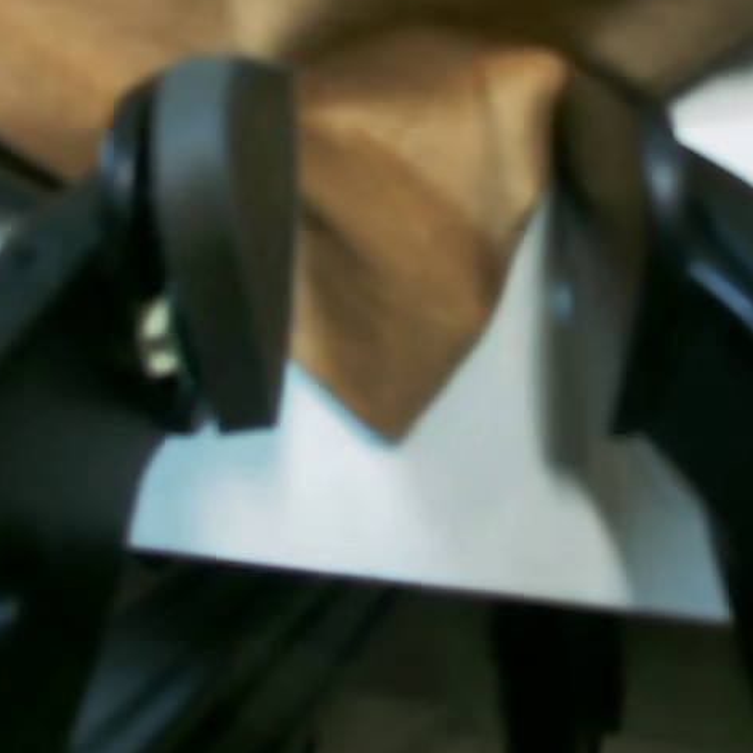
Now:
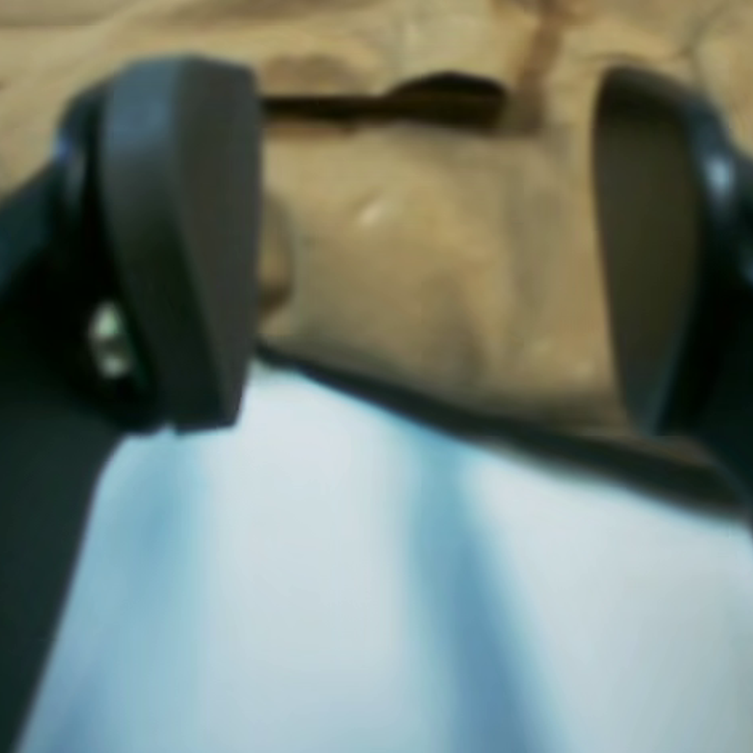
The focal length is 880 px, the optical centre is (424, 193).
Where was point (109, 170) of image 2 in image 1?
on the gripper
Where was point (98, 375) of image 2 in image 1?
on the gripper
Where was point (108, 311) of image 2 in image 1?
on the gripper
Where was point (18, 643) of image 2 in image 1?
on the gripper
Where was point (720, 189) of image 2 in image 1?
on the gripper
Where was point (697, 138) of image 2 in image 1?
on the gripper
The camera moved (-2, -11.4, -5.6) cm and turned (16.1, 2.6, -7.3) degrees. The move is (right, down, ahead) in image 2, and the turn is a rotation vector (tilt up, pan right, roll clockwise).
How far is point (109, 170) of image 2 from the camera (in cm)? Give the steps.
Same point in image 1: it moves with the camera, so can't triangulate
Depth ~ 8.3 cm
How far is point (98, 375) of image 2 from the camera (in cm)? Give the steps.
Same point in image 1: it moves with the camera, so can't triangulate
Depth ~ 8.8 cm
